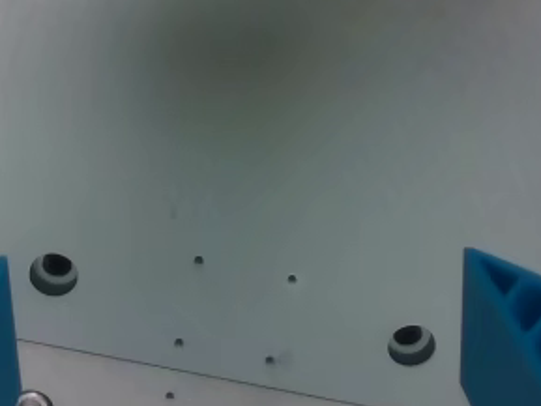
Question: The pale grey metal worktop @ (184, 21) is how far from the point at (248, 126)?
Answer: 1.7 inches

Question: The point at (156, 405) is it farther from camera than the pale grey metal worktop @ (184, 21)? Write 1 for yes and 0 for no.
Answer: 1

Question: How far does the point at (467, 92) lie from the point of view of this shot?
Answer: 15.7 inches

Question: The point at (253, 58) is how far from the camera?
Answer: 15.4 inches

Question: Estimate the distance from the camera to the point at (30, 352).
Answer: 17.4 inches

